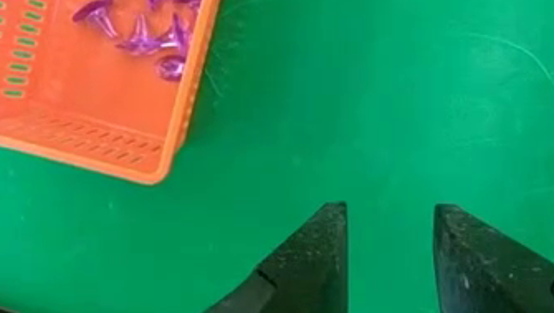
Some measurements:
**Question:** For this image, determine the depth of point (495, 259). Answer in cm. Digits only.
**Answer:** 7.6

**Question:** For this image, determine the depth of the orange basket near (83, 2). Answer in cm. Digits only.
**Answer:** 30.2

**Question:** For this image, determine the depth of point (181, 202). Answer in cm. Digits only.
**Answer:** 30.6

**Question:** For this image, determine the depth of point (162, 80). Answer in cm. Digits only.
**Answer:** 29.9

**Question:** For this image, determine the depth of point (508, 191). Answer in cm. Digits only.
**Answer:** 28.2

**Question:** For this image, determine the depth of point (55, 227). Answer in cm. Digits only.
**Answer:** 31.7

